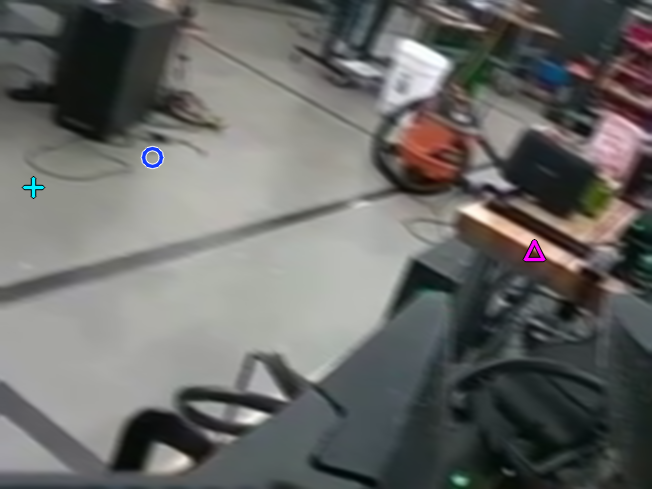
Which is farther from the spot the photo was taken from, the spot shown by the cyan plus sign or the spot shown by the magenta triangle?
the spot shown by the cyan plus sign
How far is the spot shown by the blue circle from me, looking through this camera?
3.93 meters
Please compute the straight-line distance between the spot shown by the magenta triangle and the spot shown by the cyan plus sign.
2.23 meters
